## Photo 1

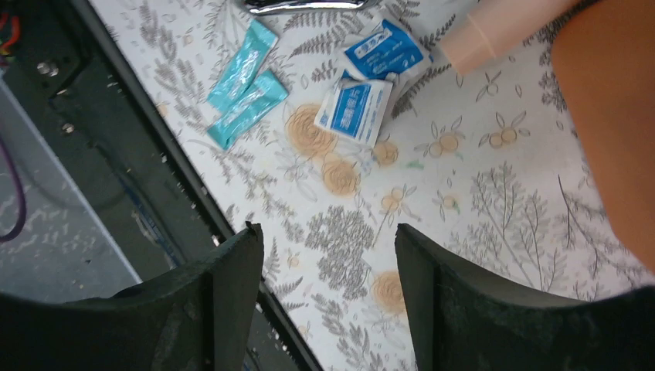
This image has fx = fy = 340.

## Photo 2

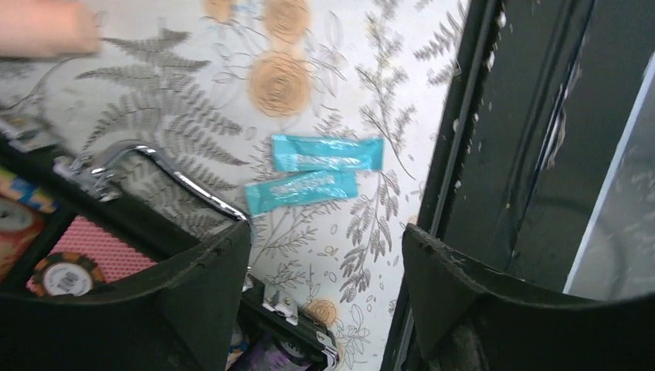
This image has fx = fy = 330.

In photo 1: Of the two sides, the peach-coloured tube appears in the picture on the right.
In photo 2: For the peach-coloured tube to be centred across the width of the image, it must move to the right.
